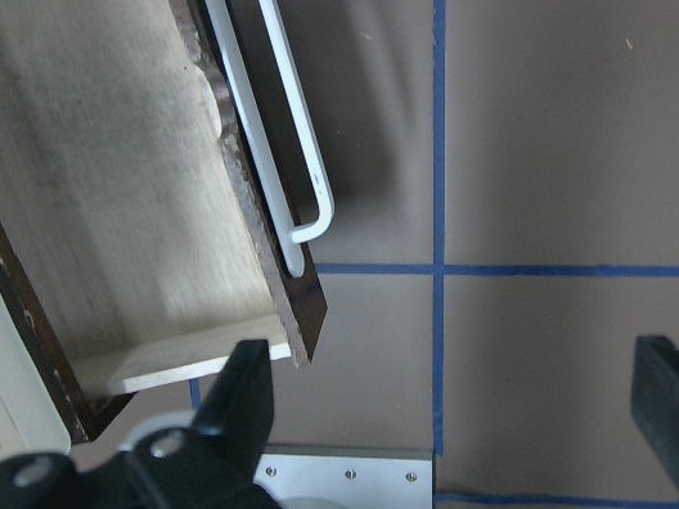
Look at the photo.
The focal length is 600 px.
Seen from the wrist camera, the drawer at pixel (115, 156) is offset from the fingertips by 0.204 meters to the left.
Looking down the gripper's axis, the fingertips are behind the drawer at pixel (115, 156) by 0.231 meters.
For the arm to point straight at the drawer at pixel (115, 156), its up/down shift in the gripper's own frame is 0.023 meters up.
